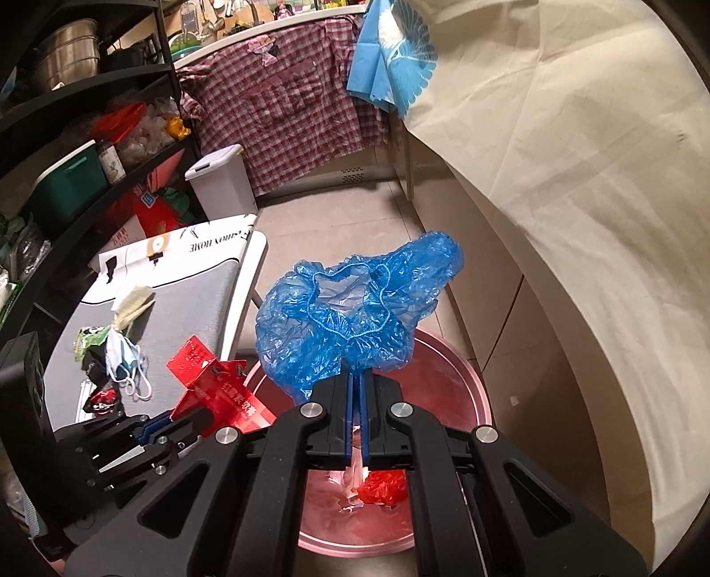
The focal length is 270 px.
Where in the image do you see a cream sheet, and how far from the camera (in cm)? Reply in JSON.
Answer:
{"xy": [576, 177], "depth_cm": 8.2}

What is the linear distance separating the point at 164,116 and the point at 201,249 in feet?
3.080

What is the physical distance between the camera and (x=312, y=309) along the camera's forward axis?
13.6 cm

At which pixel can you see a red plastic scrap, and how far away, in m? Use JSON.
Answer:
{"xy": [381, 488], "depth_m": 0.316}

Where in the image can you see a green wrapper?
(90, 339)

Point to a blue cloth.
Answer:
(390, 53)

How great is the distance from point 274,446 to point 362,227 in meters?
0.919

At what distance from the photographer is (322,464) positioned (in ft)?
0.218

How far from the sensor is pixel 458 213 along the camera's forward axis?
0.421 m

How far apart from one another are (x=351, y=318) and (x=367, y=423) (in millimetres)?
59

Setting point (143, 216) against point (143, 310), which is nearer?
point (143, 310)

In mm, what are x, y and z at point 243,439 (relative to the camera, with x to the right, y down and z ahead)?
(-32, 43, 66)

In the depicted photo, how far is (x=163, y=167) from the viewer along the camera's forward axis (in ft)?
2.437

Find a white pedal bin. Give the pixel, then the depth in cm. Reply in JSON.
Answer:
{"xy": [219, 175], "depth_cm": 84.8}

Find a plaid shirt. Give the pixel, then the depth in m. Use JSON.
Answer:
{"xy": [284, 106], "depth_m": 0.868}

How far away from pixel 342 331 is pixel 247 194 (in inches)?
43.32

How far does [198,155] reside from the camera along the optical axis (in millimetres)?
949

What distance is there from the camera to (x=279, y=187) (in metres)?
1.165

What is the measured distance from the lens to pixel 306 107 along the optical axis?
34.58 inches

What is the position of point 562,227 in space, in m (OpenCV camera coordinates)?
(0.096, -0.030, 0.097)

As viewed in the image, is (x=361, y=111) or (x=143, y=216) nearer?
(x=143, y=216)

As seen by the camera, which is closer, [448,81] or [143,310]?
[448,81]

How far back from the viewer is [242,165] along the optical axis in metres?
0.982
